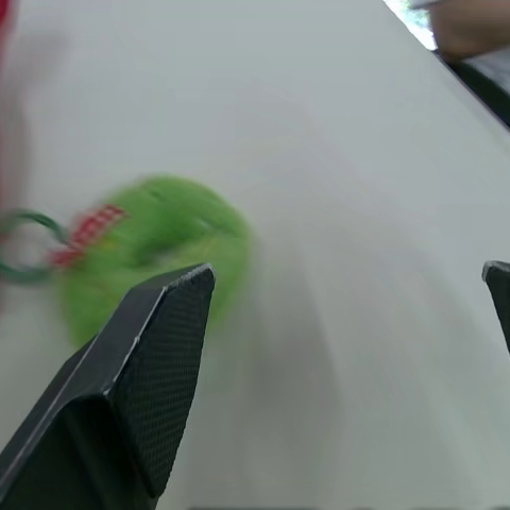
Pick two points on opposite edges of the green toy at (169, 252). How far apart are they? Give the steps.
True span ≈ 6.1 cm
Endpoints: (61, 270), (249, 240)
Span in pixels = √((249 - 61)² + (270 - 240)²) = 190 px
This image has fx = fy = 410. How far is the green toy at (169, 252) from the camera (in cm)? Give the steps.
Distance from the camera = focal length · true span / span in pixels = 410 · 6.1 / 190 = 13.2 cm
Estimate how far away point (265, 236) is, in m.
0.153
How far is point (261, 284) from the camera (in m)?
0.140
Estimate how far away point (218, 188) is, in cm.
16.3
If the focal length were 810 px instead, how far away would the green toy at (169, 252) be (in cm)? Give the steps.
Distance from the camera = focal length · true span / span in pixels = 810 · 6.1 / 190 = 26.0 cm
